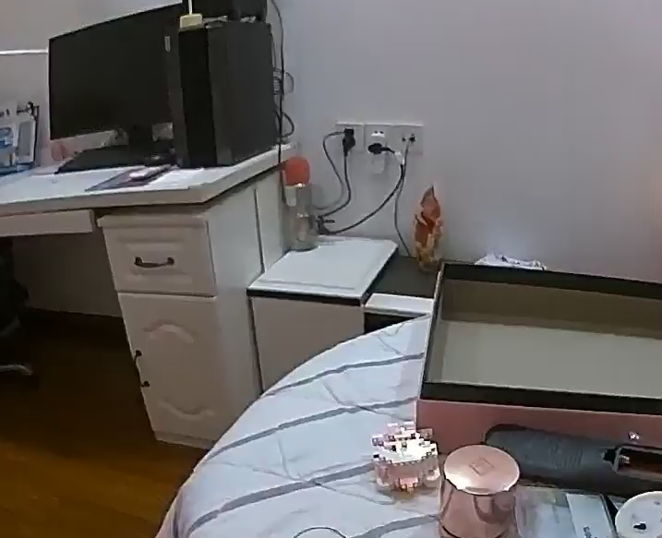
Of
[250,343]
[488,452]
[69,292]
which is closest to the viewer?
[488,452]

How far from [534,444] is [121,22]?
165.2 cm

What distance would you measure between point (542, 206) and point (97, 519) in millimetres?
1434

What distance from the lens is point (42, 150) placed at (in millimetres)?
1937

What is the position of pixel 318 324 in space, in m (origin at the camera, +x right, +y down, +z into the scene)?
(-0.032, 0.135, 1.398)

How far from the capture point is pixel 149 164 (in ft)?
4.791

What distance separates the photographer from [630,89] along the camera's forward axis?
1304mm

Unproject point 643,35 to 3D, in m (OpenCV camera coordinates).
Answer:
(0.780, -0.654, 1.239)

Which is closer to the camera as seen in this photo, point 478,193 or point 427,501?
point 427,501

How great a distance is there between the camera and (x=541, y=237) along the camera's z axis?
1519 mm

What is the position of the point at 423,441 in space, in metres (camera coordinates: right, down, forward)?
(0.062, 0.115, 0.367)

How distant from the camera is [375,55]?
149.7 centimetres

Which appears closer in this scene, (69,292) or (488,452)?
(488,452)

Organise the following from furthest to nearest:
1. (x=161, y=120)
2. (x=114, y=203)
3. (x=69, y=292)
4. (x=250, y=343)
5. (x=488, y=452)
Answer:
(x=69, y=292)
(x=161, y=120)
(x=250, y=343)
(x=114, y=203)
(x=488, y=452)

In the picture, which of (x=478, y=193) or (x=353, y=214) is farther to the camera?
(x=353, y=214)

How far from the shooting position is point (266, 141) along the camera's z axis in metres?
1.540

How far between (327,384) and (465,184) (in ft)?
3.860

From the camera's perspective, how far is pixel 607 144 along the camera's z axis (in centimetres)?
137.5

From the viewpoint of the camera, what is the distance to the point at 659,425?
34.3 centimetres

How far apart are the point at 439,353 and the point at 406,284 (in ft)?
3.191

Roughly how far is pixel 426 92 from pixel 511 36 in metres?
0.282

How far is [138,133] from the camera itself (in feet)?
5.477

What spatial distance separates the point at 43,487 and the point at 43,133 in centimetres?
128.7
